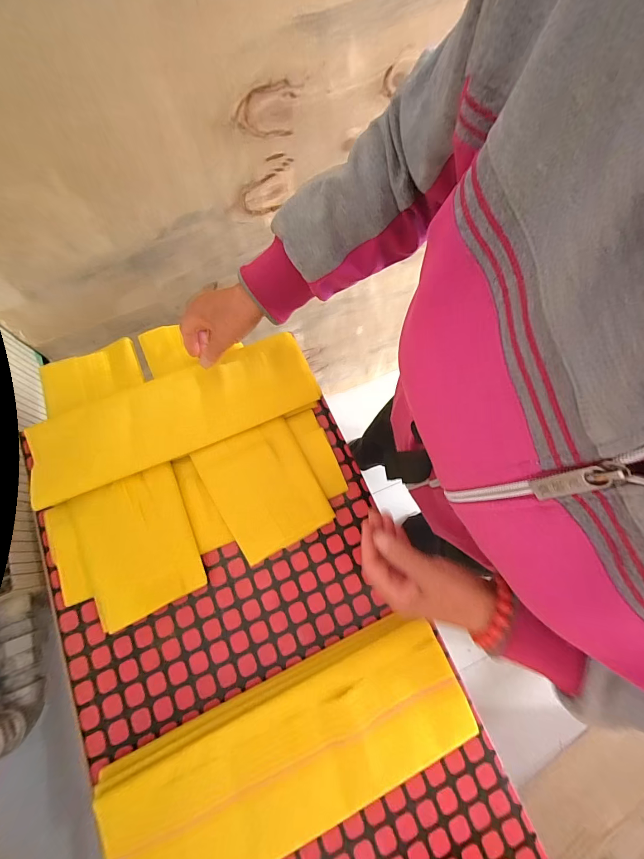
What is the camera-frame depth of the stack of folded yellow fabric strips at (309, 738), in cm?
34.6
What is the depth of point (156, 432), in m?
0.448
